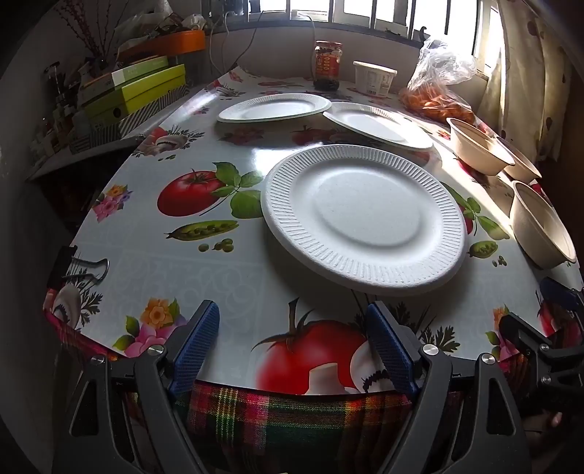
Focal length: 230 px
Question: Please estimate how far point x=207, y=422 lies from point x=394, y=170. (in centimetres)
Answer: 26 centimetres

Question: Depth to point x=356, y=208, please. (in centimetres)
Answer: 17 centimetres

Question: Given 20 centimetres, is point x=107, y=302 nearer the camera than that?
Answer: yes

